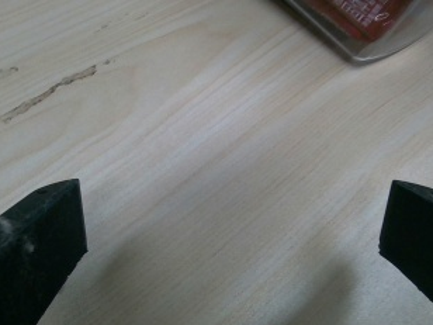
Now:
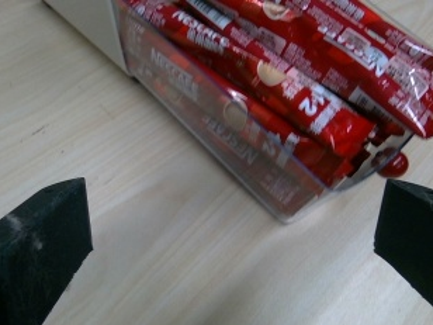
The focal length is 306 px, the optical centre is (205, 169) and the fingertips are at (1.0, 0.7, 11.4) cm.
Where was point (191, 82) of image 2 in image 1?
out of view
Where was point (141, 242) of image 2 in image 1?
[179, 75]
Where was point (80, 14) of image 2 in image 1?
out of view
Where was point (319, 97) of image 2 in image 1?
out of view
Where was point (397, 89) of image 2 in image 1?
out of view
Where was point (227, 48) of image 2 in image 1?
out of view
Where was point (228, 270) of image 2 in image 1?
[287, 109]
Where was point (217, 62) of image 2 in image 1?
out of view
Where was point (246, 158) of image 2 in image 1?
out of view
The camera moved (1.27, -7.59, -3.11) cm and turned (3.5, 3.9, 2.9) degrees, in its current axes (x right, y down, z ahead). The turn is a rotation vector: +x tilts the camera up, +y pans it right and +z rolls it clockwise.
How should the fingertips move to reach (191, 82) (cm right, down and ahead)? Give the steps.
Same point in image 1: out of view, so can't triangulate
Estimated depth ≈ 15.8 cm
Right of the camera = (x − centre x) × depth / focal length = (191 − 205) × 15.8 / 306 = -0.7 cm
Down from the camera = (y − centre y) × depth / focal length = (82 − 169) × 15.8 / 306 = -4.5 cm
Offset = (right, down, depth) − fingertips = (-0.7, -4.5, 15.8) − (1.0, 0.7, 11.4) = (-1.7, -5.2, 4.4) cm
Would the fingertips close on that exact spot? no
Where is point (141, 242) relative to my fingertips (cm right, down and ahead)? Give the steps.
Same point in image 1: (179, 75)
Lens distortion: small
Corrected for the turn = (179, 75) rotated by (-3.5, -3.9, -2.9) degrees = (154, 96)
Disparity in y = 96 − 242 = -146 px
Pixels from centre = 96 − 169 = -73 px
Depth = (focal length × move down − pixels from centre × move ahead) / disparity = (306 × (-7.59) − (-73) × (-3.11)) / (-146) = (-2322.54 − 227.03) / (-146) = -2549.57 / (-146) = 17.5 cm
Right of the camera = (x − centre x) × depth / focal length = (141 − 205) × 17.5 / 306 = -3.7 cm
Down from the camera = (y − centre y) × depth / focal length = (242 − 169) × 17.5 / 306 = 4.2 cm
Offset = (right, down, depth) − fingertips = (-3.7, 4.2, 17.5) − (1.0, 0.7, 11.4) = (-4.7, 3.5, 6.1) cm
Would the fingertips close on that exact spot? no
